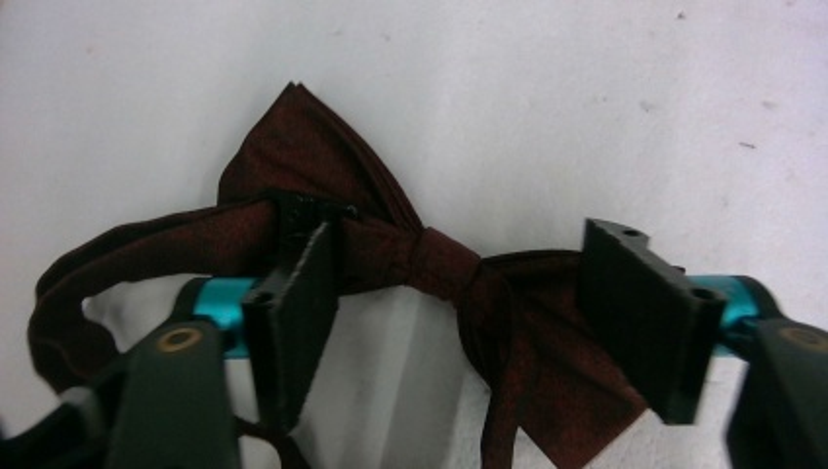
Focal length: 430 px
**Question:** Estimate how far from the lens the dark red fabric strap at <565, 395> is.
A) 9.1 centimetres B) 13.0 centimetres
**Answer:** A)

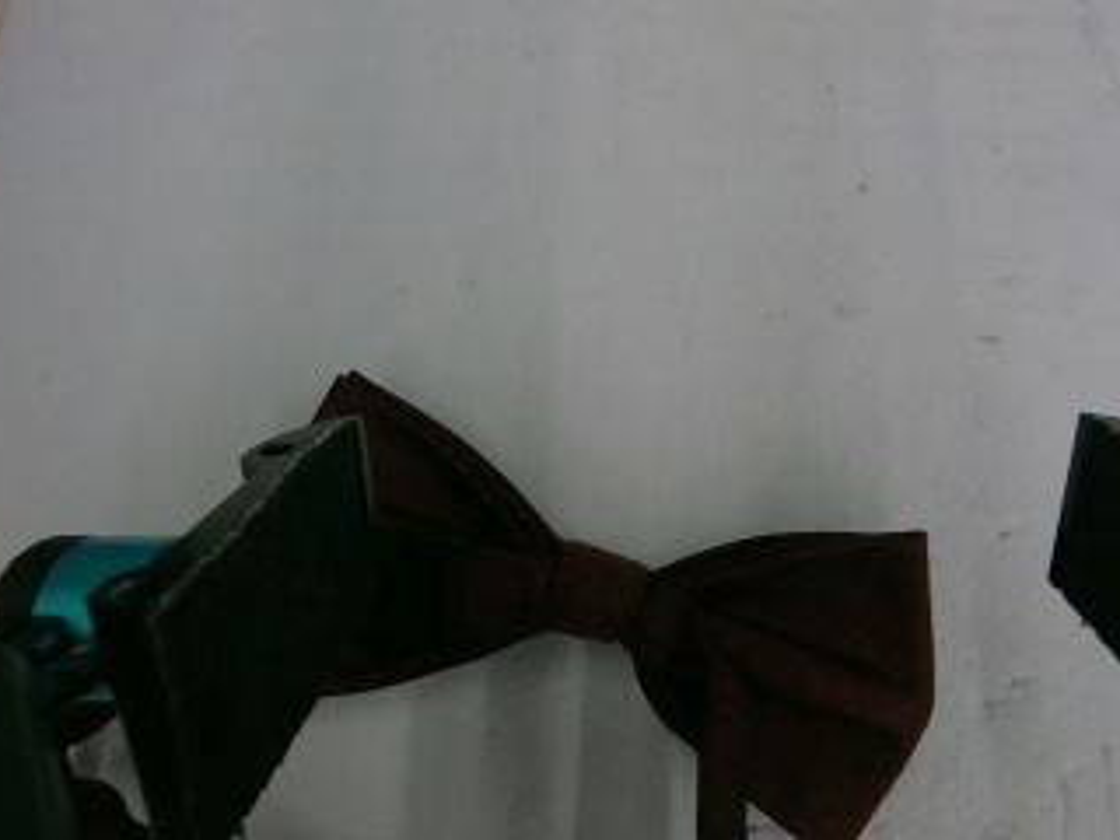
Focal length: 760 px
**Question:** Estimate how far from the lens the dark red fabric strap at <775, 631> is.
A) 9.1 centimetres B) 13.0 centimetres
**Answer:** B)

